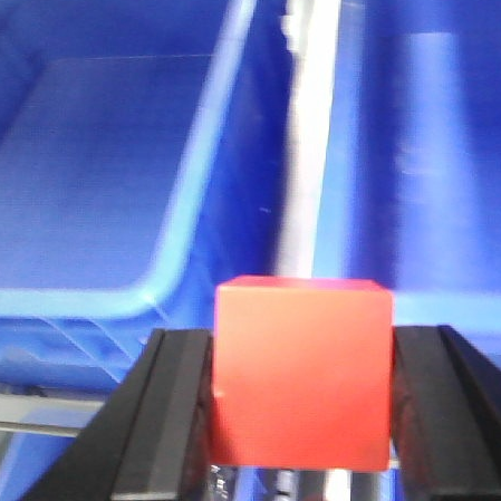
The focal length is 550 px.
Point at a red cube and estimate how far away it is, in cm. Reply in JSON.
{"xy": [301, 373], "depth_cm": 10.0}
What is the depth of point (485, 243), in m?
0.45
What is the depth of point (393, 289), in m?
0.43
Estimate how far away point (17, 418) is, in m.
0.40
